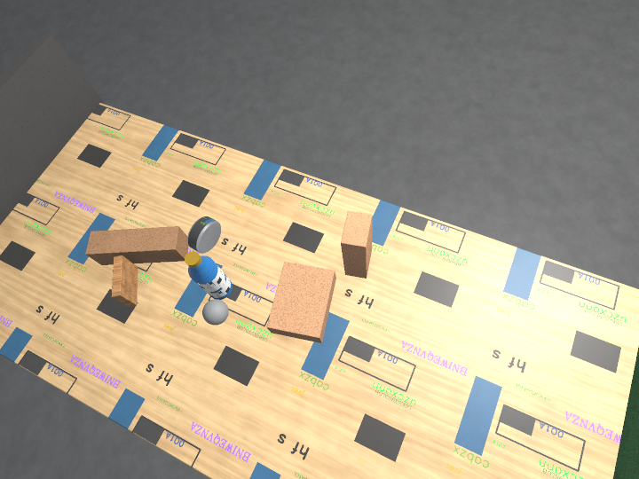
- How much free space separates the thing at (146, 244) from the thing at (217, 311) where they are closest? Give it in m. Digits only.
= 0.138
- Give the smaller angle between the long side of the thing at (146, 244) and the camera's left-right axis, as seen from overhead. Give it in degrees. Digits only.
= 1
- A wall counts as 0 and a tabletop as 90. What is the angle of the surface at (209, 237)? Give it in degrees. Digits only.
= 0
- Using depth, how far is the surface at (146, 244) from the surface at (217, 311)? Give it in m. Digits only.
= 0.240
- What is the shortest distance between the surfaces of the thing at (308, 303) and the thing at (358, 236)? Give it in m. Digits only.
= 0.022
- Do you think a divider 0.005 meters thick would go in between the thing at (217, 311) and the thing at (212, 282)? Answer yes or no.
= yes
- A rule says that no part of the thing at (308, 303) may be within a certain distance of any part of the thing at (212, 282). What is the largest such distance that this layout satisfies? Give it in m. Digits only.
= 0.118
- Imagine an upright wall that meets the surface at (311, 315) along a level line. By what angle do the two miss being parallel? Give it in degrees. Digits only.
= 90
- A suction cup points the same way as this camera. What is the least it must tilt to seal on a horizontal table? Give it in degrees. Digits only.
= 26
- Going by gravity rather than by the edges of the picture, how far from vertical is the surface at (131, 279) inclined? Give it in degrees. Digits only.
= 0
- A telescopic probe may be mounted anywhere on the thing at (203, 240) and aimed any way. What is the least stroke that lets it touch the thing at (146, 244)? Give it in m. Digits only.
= 0.019
